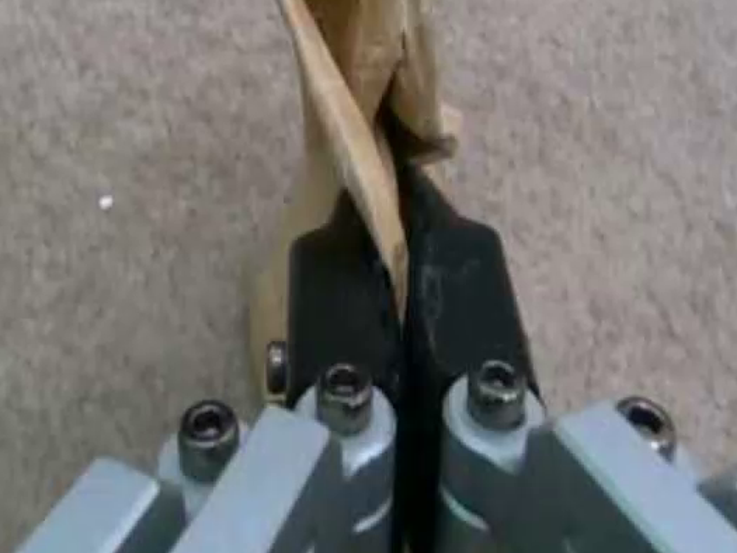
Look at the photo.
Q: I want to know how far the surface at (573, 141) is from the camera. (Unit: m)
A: 0.203
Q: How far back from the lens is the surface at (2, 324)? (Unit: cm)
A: 12.3
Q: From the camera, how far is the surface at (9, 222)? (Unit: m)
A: 0.132
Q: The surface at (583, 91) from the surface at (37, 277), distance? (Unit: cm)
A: 16.4
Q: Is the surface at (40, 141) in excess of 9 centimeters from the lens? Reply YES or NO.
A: YES
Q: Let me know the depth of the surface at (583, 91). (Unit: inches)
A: 8.5
